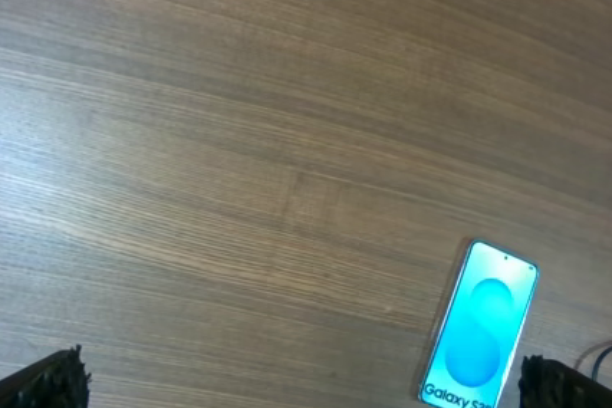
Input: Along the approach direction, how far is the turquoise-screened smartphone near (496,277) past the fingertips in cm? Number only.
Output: 27.0
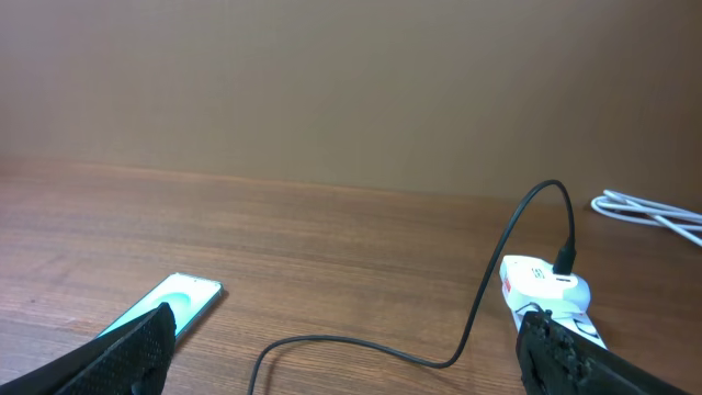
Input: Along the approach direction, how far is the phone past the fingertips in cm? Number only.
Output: 22.1
